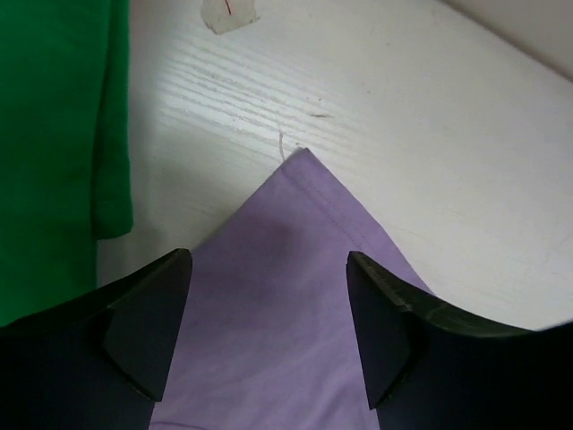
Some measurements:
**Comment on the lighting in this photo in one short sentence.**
The lighting is fairly dim, with the lower part of the scene in shadow.

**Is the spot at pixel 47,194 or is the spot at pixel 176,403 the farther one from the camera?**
The spot at pixel 176,403.

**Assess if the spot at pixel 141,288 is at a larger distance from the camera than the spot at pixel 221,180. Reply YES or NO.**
NO.

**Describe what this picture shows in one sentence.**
Two black gripper fingers are held over a purple piece of fabric on a pale surface, with green fabric along the left side.

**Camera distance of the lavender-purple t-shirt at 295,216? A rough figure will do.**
20 cm.

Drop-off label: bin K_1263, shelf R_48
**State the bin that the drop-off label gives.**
K_1263

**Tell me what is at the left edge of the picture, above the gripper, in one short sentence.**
It is a piece of green fabric.

